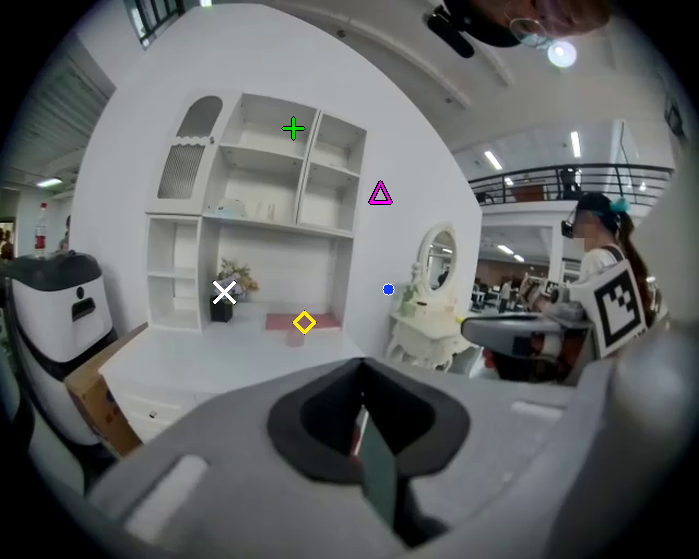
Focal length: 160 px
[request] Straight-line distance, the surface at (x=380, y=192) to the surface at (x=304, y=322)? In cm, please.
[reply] approximately 96.8 cm
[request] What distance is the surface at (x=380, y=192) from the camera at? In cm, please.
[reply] approximately 103.9 cm
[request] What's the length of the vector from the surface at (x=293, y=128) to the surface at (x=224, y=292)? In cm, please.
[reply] approximately 95.1 cm
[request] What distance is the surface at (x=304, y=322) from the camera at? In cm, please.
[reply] approximately 90.8 cm
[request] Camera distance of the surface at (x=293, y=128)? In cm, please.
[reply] approximately 70.8 cm
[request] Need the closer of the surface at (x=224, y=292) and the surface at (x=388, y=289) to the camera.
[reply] the surface at (x=224, y=292)
